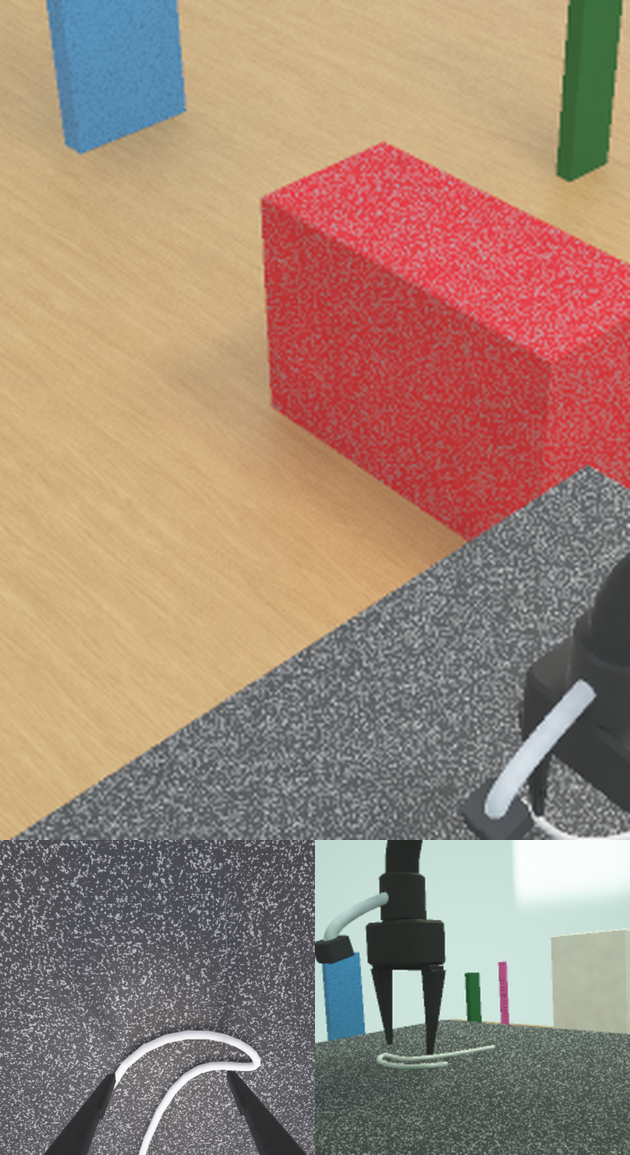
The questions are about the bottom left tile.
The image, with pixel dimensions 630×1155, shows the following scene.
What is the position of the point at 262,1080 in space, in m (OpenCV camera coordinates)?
(0.093, 0.073, 0.176)

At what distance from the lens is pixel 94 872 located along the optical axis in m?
0.125

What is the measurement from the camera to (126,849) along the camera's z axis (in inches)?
4.77

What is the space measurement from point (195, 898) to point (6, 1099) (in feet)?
0.700

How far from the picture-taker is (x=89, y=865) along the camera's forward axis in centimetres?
12.4

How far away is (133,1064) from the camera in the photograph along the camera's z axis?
16.9 cm

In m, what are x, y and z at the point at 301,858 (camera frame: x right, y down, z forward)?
(0.090, -0.087, 0.122)

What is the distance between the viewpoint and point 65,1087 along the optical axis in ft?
0.575

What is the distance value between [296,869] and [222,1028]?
11.6 cm

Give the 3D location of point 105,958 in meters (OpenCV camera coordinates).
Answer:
(-0.035, -0.026, 0.141)

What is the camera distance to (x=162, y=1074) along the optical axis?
17.2 centimetres

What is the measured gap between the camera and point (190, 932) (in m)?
0.136

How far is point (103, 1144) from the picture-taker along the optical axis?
197mm

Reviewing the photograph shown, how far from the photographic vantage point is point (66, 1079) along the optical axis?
0.173 metres

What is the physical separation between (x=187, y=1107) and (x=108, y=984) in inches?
5.12

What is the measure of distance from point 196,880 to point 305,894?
7.3 cm

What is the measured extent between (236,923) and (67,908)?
10.8 centimetres

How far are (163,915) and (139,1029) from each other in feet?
0.274
